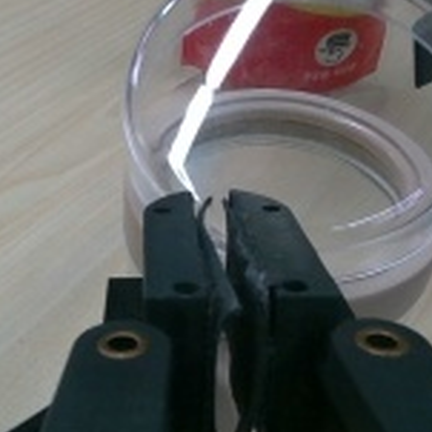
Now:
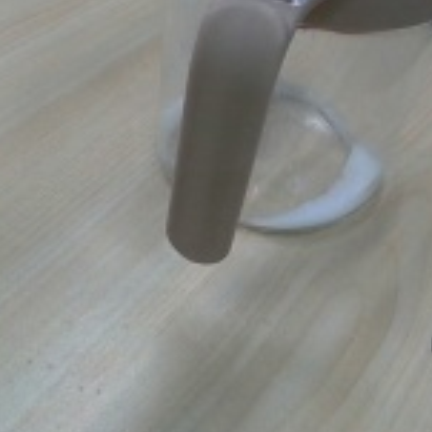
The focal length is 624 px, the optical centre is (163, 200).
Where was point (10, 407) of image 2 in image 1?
out of view
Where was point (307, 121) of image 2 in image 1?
hidden
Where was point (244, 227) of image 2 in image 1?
out of view
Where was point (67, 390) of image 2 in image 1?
out of view
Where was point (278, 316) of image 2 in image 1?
out of view
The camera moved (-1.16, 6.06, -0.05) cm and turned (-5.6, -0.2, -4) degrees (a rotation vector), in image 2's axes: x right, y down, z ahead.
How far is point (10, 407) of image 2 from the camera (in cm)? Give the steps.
Match in image 1: out of view, so can't triangulate
Depth by eye ≈ 15.7 cm
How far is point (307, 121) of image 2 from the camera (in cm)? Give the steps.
Match in image 1: hidden, so can't triangulate
Depth by eye ≈ 16.7 cm
